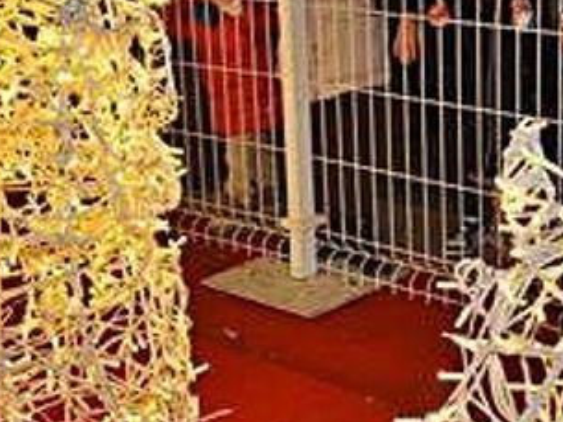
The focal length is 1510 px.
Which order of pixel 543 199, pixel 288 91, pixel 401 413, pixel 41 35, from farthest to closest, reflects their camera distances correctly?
1. pixel 288 91
2. pixel 401 413
3. pixel 41 35
4. pixel 543 199

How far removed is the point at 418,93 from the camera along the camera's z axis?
12.4 feet

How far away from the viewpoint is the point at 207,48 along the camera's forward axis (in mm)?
4065

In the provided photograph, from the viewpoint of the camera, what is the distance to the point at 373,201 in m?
3.92

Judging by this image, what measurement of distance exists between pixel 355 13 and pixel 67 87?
5.52ft

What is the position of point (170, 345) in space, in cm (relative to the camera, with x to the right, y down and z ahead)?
(-17, 20, 232)

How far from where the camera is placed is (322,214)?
12.9ft

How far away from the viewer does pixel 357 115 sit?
3879mm

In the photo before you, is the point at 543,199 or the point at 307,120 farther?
the point at 307,120

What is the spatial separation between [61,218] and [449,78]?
65.3 inches

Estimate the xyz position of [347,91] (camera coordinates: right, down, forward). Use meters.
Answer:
(0.17, -0.30, 3.79)

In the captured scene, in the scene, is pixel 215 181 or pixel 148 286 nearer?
pixel 148 286

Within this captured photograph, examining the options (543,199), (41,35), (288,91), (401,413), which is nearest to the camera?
(543,199)

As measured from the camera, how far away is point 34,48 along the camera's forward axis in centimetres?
214

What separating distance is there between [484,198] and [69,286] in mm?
1664

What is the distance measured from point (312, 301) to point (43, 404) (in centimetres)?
94

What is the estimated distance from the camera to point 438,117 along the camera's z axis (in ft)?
12.1

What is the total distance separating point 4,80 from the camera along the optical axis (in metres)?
2.16

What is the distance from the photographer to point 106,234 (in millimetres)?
2195

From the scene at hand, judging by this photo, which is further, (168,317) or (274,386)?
(274,386)

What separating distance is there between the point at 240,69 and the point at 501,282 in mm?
2493

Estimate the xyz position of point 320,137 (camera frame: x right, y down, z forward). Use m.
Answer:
(0.10, -0.20, 4.01)

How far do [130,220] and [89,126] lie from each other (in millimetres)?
153
